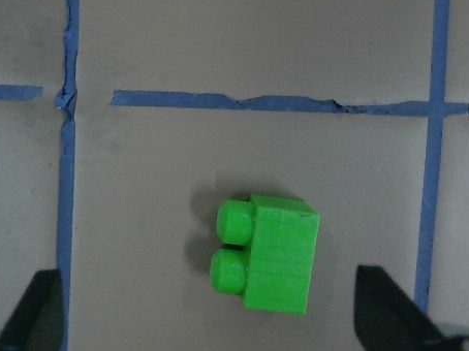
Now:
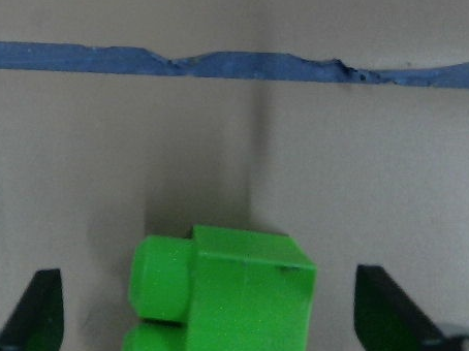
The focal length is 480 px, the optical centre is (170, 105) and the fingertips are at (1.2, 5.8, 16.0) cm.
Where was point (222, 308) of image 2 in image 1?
[270, 236]
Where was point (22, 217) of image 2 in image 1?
[152, 190]
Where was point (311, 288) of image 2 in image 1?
[317, 225]
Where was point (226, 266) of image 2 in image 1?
[272, 214]
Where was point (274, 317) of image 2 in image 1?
[297, 240]
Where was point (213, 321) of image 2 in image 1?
[265, 244]
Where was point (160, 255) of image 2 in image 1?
[236, 209]
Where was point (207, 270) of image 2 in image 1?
[261, 216]
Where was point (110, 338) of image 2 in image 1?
[201, 258]
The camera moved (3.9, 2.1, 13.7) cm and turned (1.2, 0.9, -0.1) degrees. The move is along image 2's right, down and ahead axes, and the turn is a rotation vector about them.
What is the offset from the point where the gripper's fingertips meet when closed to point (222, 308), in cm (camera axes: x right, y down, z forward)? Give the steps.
In image 1: (270, 236)
Lens distortion: small
With the camera's turn undone = (270, 236) rotated by (-1.2, -0.9, 0.1) degrees = (262, 247)
Shift in y = 247 - 308 = -61 px
Pixels from centre = 247 - 105 = 142 px
Depth = (focal length × move down - pixels from centre × move ahead) / shift = (480 × 2.1 - 142 × 13.7) / (-61) = (1008 - 1945.4) / (-61) = -937.4 / (-61) = 15.4 cm
Right of the camera = (x - centre x) × depth / focal length = (222 - 170) × 15.4 / 480 = 1.7 cm
Down from the camera = (y - centre y) × depth / focal length = (308 - 105) × 15.4 / 480 = 6.5 cm
Offset = (right, down, depth) - fingertips = (1.7, 6.5, 15.4) - (1.2, 5.8, 16.0) = (0.5, 0.7, -0.6) cm
Between the fingers? yes
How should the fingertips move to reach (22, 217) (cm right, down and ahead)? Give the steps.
In image 1: (152, 190)
Lens distortion: small
With the camera's turn undone = (152, 190) rotated by (-1.2, -0.9, 0.1) degrees = (144, 200)
Shift in x = 144 - 22 = 122 px
Pixels from centre = 144 - 170 = -26 px
Depth = (focal length × move right - pixels from centre × move ahead) / shift = (480 × 3.9 - (-26) × 13.7) / 122 = (1872 - (-356.2)) / 122 = 2228.2 / 122 = 18.3 cm
Right of the camera = (x - centre x) × depth / focal length = (22 - 170) × 18.3 / 480 = -5.6 cm
Down from the camera = (y - centre y) × depth / focal length = (217 - 105) × 18.3 / 480 = 4.3 cm
Offset = (right, down, depth) - fingertips = (-5.6, 4.3, 18.3) - (1.2, 5.8, 16.0) = (-6.8, -1.5, 2.3) cm
Between the fingers? no
